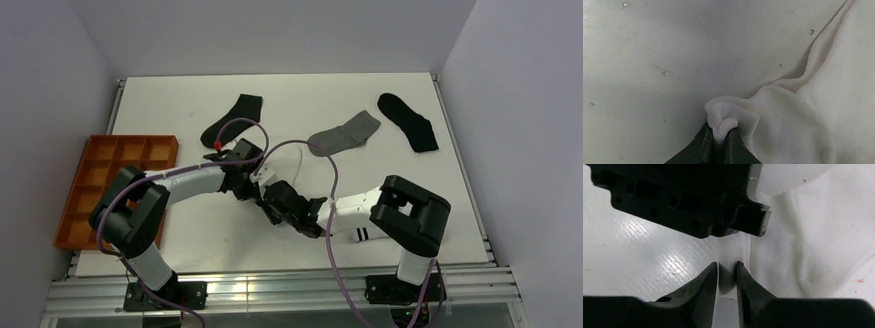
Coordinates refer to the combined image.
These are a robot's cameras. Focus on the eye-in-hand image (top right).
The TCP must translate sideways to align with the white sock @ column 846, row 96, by 7.4 cm right.
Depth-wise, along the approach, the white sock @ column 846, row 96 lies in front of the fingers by 2.5 cm.
